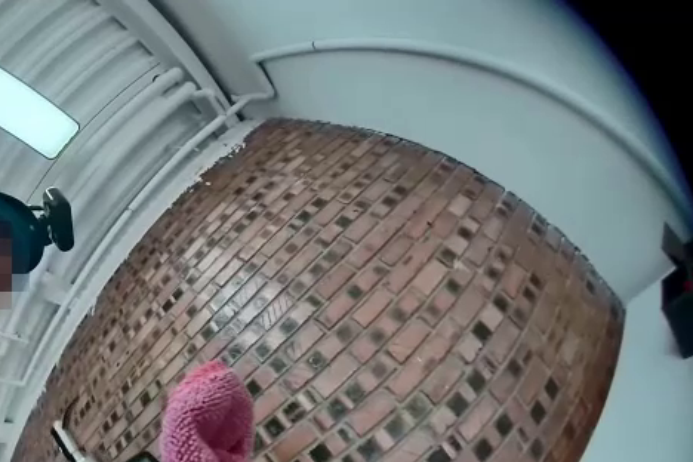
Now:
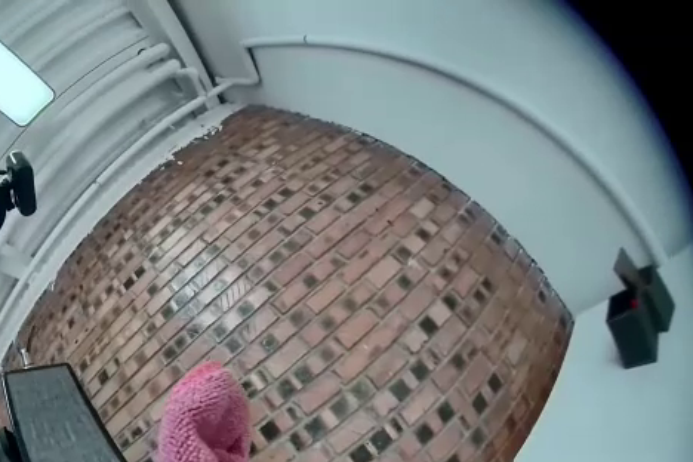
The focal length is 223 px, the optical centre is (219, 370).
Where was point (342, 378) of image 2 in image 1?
[396, 395]
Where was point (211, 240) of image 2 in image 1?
[247, 258]
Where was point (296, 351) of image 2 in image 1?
[346, 368]
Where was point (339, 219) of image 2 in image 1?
[378, 226]
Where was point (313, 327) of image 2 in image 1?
[362, 342]
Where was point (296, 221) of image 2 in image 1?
[334, 231]
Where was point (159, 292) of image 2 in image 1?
[198, 313]
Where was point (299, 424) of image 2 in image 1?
[352, 446]
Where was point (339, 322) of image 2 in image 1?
[390, 334]
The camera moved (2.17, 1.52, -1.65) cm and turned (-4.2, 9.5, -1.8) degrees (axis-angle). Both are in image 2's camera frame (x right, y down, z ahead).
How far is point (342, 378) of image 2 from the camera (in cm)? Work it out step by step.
Same point in image 1: (396, 395)
Lens distortion: too large to triangulate
Estimated depth ≈ 51.4 cm
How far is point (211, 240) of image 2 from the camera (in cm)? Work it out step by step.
Same point in image 1: (247, 258)
Lens distortion: too large to triangulate
Estimated depth ≈ 71.4 cm
